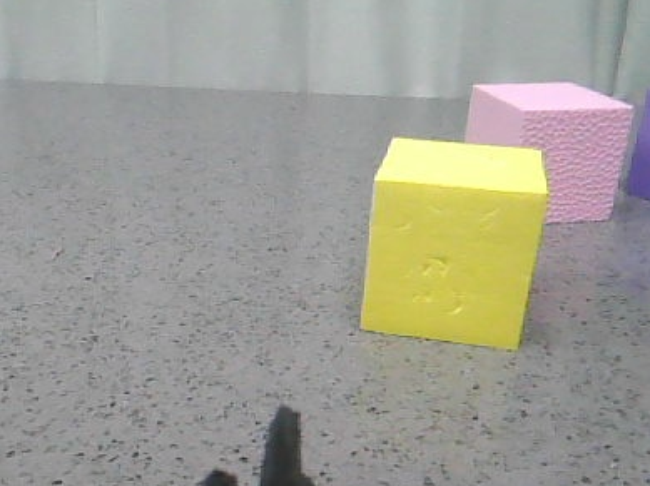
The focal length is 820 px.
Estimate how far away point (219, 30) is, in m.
0.706
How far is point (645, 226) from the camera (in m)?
0.436
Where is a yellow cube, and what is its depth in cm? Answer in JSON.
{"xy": [457, 221], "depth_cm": 29.3}
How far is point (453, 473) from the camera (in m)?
0.242
